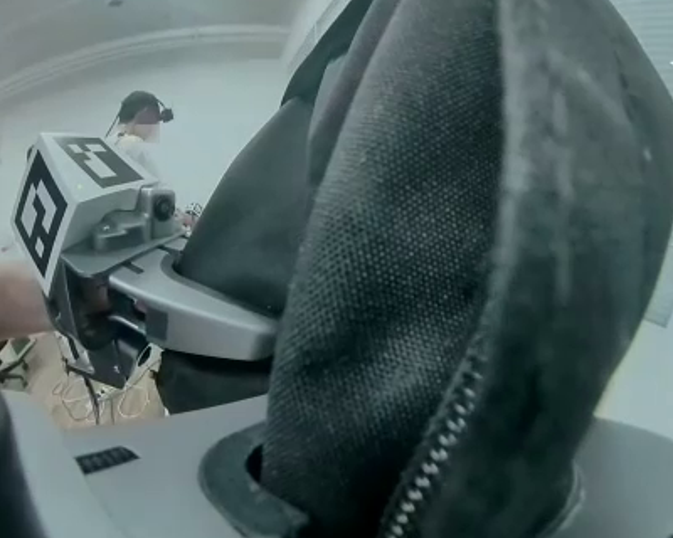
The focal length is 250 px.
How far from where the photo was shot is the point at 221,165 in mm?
2691

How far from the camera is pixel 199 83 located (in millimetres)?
2328

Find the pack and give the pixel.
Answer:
(488, 214)

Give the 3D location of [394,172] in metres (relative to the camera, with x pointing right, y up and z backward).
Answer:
(0.012, 0.021, -0.051)

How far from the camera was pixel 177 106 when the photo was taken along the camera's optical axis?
2.340 meters

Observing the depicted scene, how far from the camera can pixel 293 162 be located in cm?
13.0

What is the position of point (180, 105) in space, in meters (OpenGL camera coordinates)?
(-1.768, 1.725, -2.347)

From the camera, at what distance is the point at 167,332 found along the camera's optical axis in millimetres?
115

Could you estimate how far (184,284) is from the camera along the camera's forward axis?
0.126 m

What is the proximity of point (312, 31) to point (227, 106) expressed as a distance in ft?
4.258

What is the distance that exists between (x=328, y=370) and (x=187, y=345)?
9.0cm

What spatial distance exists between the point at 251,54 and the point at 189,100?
2.839 ft

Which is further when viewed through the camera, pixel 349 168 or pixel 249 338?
pixel 249 338

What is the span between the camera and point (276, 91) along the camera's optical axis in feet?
8.624

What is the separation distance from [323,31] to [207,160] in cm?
180.0

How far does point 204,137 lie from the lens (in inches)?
99.90
